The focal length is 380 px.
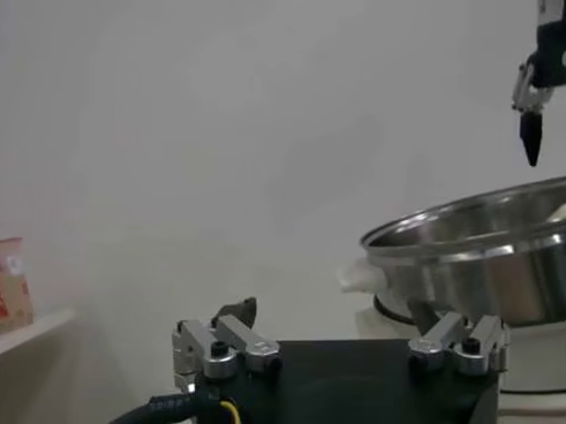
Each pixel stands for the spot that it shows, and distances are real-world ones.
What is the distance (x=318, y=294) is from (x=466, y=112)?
16.95 inches

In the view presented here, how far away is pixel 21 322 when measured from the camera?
62.9 centimetres

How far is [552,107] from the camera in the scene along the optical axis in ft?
2.146

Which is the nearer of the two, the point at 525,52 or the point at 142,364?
the point at 525,52

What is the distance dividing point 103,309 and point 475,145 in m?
0.768

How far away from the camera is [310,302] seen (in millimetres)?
713

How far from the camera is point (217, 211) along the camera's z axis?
72.4 centimetres

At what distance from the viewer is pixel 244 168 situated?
0.716 m

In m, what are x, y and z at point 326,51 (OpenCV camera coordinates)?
(0.081, -0.293, 0.693)

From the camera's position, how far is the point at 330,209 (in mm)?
702

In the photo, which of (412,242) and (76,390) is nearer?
(412,242)

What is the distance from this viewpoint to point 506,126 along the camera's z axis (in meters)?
0.664

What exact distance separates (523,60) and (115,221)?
811 millimetres

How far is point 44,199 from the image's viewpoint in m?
0.759

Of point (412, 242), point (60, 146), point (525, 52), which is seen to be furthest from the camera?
point (60, 146)

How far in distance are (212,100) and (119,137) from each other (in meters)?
0.191

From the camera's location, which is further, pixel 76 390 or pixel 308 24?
pixel 76 390

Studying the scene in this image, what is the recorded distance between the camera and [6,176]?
2.509 feet

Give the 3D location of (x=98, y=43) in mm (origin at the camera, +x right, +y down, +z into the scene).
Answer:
(-343, -314, 736)

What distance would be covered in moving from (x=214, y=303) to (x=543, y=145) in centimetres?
67.6

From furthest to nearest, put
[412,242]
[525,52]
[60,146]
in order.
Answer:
1. [60,146]
2. [525,52]
3. [412,242]

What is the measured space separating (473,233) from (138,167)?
1.942 ft

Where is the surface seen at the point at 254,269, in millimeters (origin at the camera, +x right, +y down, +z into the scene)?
(-53, 108, 722)
